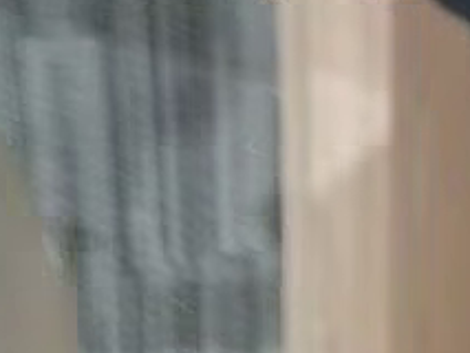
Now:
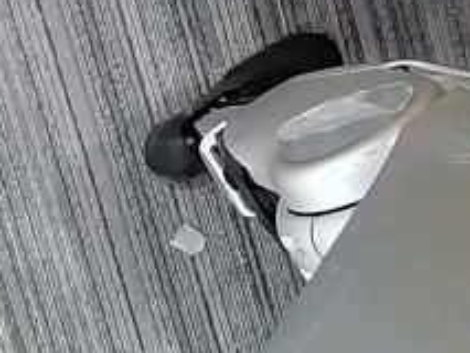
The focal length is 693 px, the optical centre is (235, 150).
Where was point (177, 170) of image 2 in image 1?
out of view
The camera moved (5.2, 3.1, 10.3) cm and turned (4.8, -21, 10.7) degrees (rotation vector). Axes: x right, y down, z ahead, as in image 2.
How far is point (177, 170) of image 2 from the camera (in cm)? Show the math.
In image 1: out of view, so can't triangulate
Depth by eye ≈ 56.9 cm
